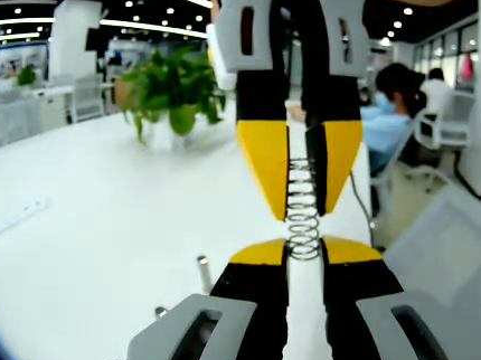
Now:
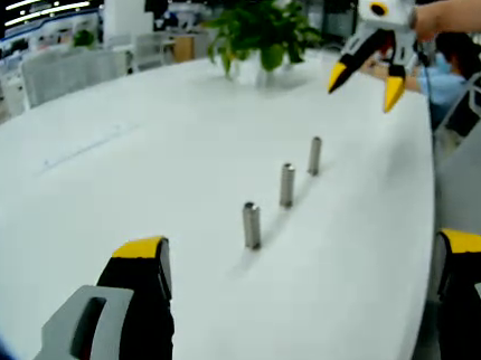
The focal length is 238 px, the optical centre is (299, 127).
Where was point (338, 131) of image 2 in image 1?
[251, 217]
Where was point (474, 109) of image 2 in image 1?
[421, 139]
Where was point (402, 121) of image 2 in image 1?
hidden
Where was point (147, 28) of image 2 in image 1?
[90, 67]
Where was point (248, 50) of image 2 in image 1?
[159, 111]
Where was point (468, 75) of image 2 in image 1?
[413, 113]
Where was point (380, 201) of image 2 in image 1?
[295, 328]
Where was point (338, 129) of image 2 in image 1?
[252, 214]
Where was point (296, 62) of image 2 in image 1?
[214, 121]
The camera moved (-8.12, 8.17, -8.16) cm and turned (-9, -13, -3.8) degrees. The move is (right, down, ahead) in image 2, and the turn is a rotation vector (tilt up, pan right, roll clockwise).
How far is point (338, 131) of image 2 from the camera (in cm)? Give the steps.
In image 1: (251, 217)
Lens distortion: too large to triangulate
Depth ~ 49.3 cm
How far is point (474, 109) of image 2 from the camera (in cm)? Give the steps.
In image 1: (421, 139)
Lens distortion: too large to triangulate
Depth ~ 186.6 cm
